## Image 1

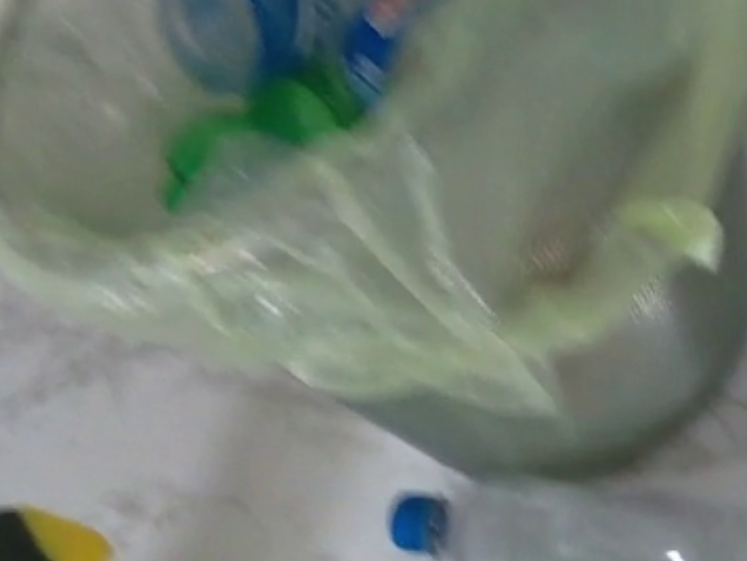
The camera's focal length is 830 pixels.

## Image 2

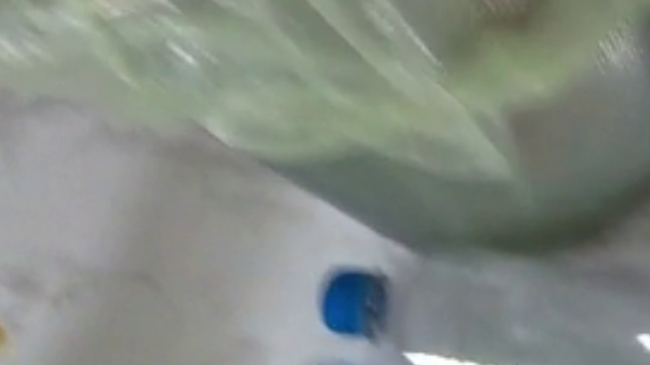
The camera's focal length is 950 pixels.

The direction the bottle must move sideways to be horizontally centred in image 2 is left.
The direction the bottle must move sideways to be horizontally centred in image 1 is left.
